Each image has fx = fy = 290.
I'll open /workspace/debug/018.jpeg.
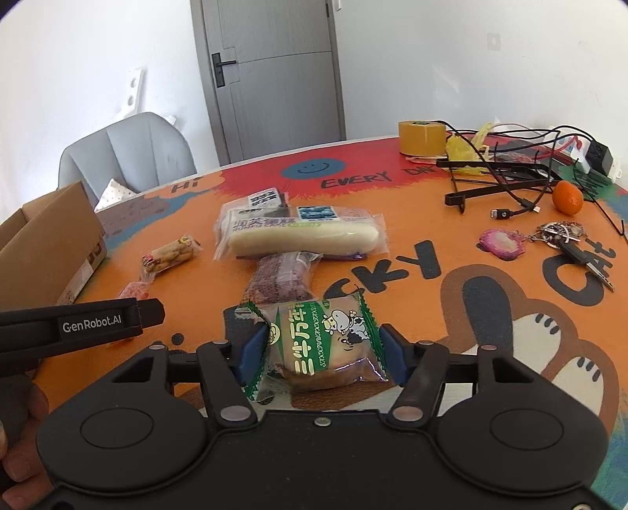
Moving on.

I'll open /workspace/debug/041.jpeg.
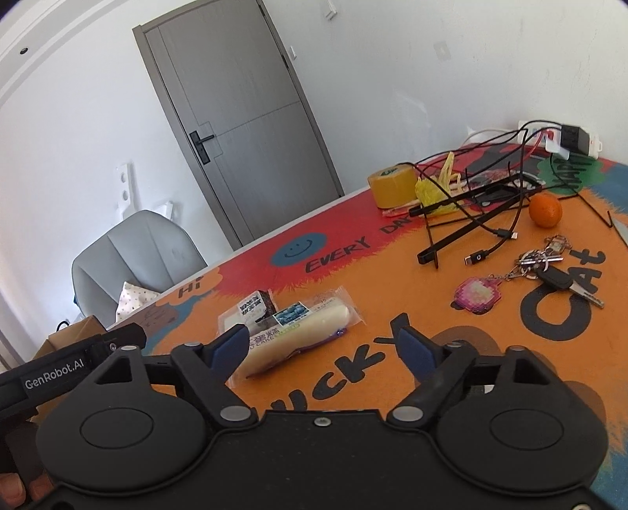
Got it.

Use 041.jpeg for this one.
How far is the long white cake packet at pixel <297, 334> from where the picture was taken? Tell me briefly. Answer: Roughly 23.7 centimetres.
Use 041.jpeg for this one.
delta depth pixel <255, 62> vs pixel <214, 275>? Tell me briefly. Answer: Around 103.9 centimetres, I think.
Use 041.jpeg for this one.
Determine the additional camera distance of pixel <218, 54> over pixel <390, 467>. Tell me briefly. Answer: 139.0 centimetres more distance.
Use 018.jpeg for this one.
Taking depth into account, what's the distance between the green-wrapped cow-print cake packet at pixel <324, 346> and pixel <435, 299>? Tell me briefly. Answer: They're about 9.7 centimetres apart.
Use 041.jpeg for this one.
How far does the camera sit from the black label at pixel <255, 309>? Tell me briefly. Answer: 29.1 centimetres.
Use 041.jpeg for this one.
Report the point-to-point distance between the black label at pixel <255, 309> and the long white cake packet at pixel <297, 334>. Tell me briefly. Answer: ~7.3 centimetres
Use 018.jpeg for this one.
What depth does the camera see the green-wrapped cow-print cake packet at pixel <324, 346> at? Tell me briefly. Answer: Depth: 12.1 centimetres.
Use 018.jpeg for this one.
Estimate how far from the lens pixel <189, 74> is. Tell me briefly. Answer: Looks like 137.1 centimetres.
